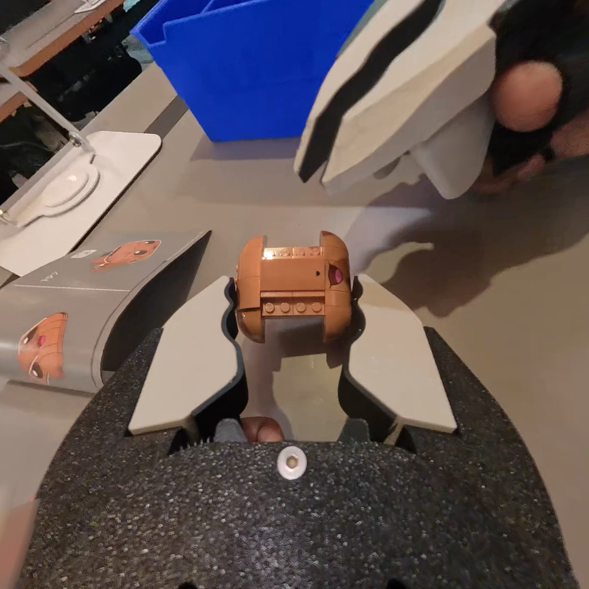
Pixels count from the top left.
If I drew a straight line from the point at (172, 416) to the point at (174, 194), how long would it be in cm?
26.7
If I drew a straight line from the point at (552, 412) to the point at (534, 419), how long would it be in cm?
0.9
If I drew a straight line from the point at (282, 135) to the point at (567, 298), how long would it be in cm?
27.0
What's nearer the camera in this picture, the point at (567, 298) or the point at (172, 416)?
point at (172, 416)
What's the camera's distance to the point at (282, 135) in cm?
26.4
What is the distance between the camera and the point at (552, 412) in cm?
12.1
